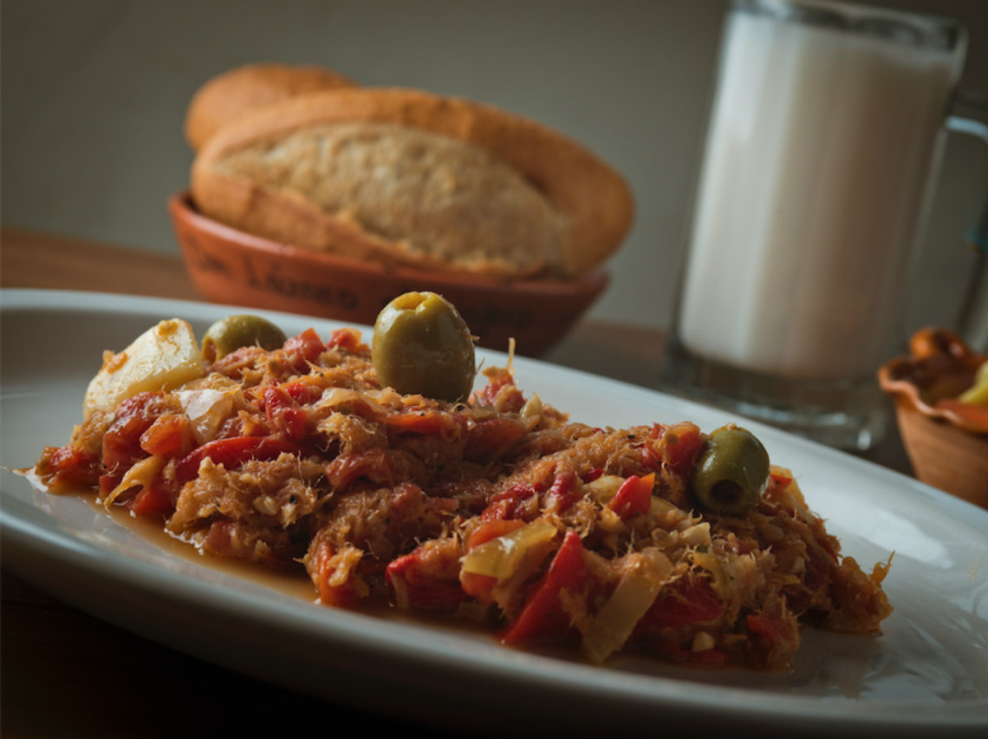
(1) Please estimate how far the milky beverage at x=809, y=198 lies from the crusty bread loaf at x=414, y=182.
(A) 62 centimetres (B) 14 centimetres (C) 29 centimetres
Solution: (B) 14 centimetres
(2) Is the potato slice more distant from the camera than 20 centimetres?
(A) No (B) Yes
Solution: (B) Yes
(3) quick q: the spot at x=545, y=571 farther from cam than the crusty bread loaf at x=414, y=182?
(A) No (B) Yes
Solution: (A) No
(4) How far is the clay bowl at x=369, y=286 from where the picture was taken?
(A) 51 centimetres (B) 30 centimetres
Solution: (A) 51 centimetres
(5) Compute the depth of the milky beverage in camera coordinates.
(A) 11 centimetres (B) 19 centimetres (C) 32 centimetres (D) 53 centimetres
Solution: (D) 53 centimetres
